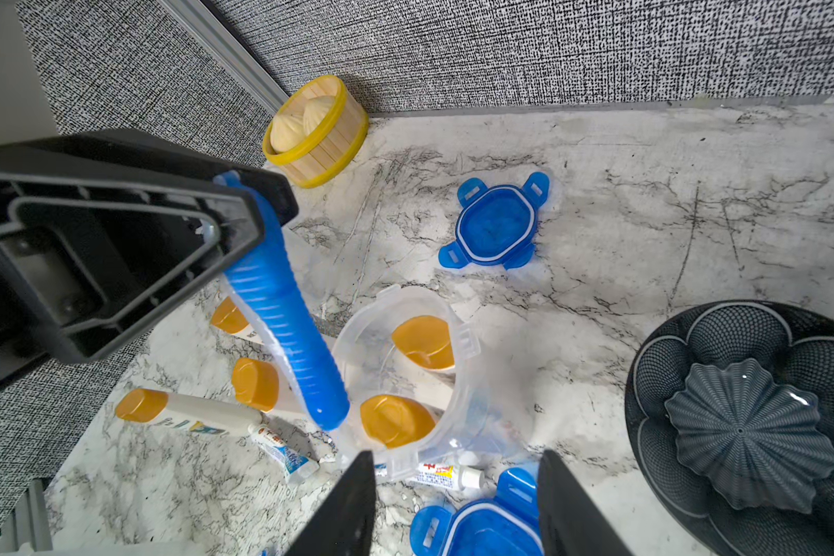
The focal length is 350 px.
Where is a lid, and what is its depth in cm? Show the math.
Location: (254, 373)
Edge pixels: (231, 377), (279, 390)
Apparent size = sqrt((279 - 231)**2 + (390 - 377)**2) = 50 px
Actual size ~ 3.4 cm
Depth = focal length * actual size / apparent size = 350 * 3.4 / 50 = 23.8 cm
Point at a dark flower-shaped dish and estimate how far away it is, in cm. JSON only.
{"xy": [792, 445], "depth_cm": 18.4}
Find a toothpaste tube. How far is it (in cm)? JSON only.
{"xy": [299, 466], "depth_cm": 32.3}
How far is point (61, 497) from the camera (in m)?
0.509
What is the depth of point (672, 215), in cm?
28.4
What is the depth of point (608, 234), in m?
0.302
